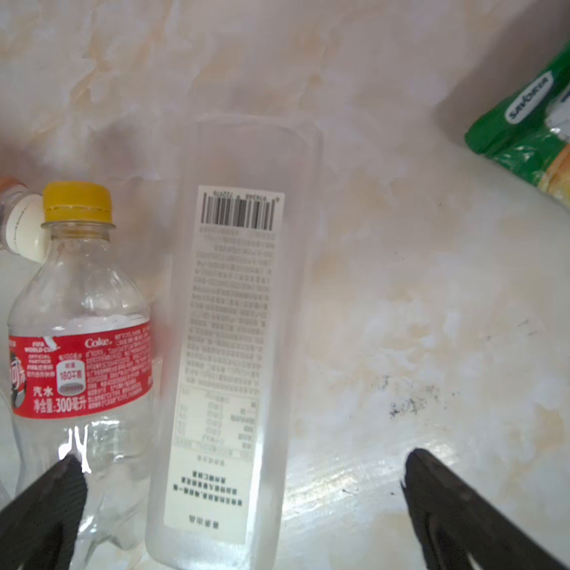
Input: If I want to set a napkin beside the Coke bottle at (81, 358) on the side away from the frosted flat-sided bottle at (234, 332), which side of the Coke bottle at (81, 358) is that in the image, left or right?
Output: left
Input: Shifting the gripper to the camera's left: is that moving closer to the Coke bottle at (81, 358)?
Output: yes
